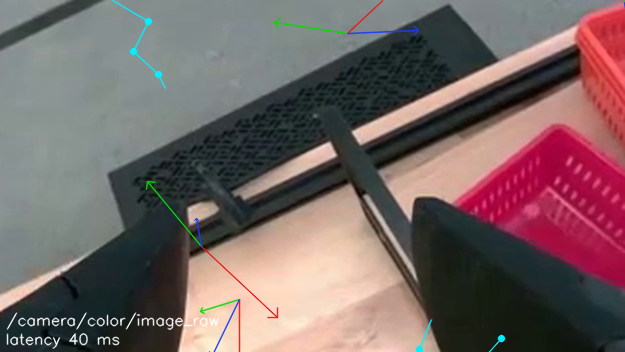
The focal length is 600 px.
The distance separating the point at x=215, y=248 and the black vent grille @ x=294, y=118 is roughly 0.402 m.
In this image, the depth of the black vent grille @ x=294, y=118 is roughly 0.892 m.
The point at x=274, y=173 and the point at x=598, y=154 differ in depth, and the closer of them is the point at x=598, y=154.
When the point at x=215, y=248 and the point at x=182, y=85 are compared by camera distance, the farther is the point at x=182, y=85.
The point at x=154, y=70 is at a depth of 1.717 m.
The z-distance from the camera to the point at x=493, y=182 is 0.420 m.
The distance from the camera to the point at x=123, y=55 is 1.764 m.
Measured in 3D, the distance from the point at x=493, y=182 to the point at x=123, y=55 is 1.564 m.
